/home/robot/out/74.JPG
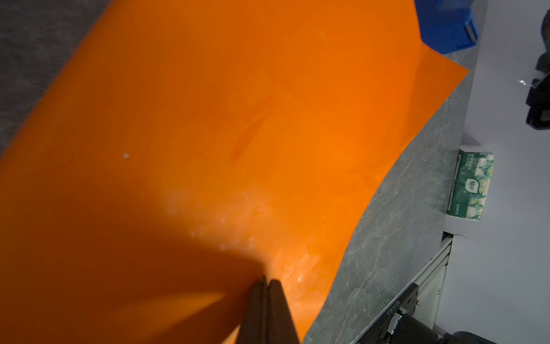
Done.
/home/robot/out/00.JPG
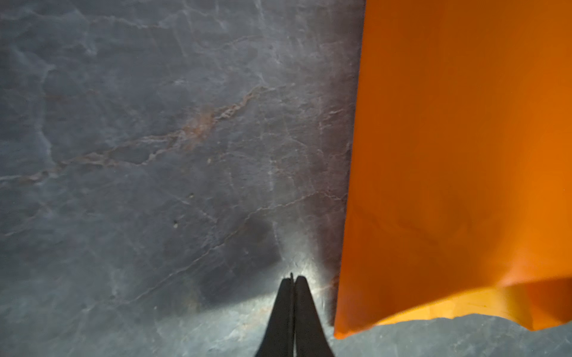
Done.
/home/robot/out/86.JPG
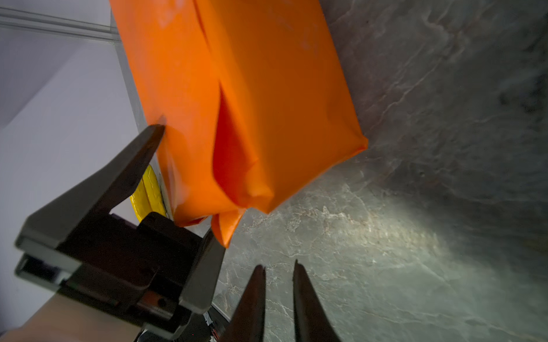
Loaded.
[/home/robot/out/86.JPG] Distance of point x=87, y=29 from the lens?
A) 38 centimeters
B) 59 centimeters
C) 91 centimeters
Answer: B
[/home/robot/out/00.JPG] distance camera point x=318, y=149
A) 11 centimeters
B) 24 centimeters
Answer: A
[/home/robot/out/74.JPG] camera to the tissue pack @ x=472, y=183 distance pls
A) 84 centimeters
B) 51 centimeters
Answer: B
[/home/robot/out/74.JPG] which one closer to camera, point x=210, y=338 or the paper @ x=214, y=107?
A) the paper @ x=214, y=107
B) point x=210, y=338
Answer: A
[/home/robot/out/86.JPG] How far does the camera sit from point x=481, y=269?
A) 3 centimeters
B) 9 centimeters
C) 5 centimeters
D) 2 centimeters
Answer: B
